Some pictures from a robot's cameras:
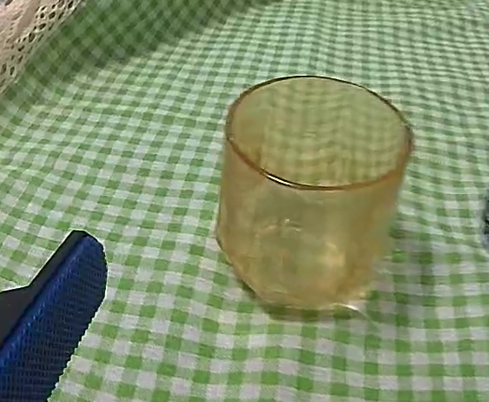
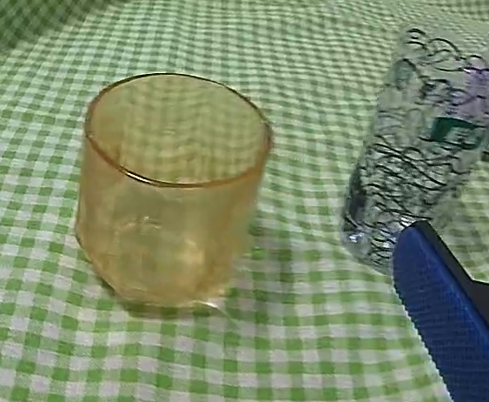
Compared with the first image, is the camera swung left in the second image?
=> No.
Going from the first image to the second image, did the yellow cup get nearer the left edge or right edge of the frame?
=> Left edge.
